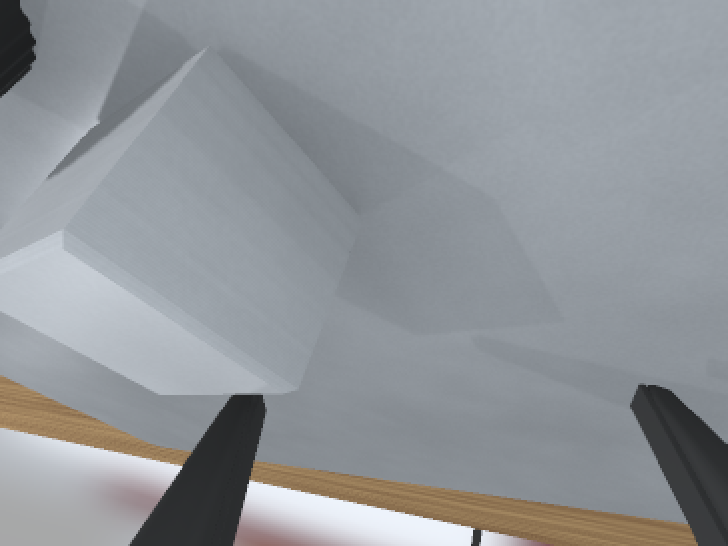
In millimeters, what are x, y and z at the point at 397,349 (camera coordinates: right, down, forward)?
(9, 21, 133)

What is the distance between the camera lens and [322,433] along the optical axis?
0.223 m

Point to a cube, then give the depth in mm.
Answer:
(178,242), 62 mm

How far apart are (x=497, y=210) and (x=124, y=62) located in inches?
2.45

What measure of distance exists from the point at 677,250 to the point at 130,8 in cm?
8.8

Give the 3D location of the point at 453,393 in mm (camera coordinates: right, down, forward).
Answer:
(27, 36, 146)

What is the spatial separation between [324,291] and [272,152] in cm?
2.3

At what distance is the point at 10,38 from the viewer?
76mm

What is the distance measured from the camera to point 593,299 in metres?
0.092

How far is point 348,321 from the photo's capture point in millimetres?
128

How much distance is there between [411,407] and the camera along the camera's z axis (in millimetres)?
165

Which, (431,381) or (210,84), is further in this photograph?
(431,381)

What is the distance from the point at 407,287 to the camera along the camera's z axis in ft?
0.351

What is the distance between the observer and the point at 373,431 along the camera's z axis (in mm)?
199

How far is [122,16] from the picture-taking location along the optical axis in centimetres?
7.3

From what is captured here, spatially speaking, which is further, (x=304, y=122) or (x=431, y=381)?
(x=431, y=381)

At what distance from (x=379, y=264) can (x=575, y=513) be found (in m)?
0.188
